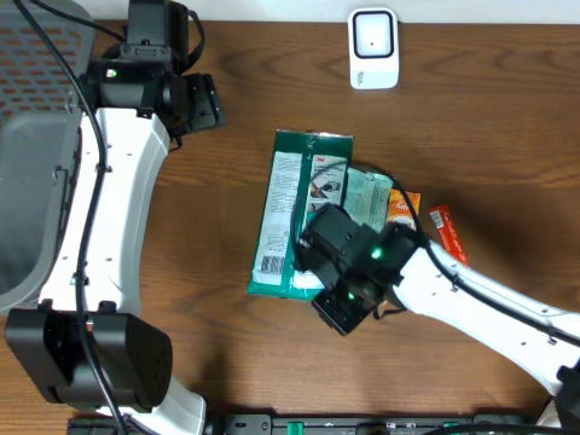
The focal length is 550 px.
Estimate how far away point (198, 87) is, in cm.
67.7
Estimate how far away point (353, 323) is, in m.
0.708
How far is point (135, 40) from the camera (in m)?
0.545
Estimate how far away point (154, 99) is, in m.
0.484
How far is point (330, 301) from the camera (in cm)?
71.1
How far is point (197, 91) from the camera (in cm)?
67.7
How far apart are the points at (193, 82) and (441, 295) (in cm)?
39.8
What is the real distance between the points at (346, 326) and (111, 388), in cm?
31.4
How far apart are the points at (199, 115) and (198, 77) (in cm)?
4.5
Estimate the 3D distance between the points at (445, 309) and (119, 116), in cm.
34.0
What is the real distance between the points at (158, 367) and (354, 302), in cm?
26.9
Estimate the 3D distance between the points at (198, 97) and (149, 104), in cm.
20.2
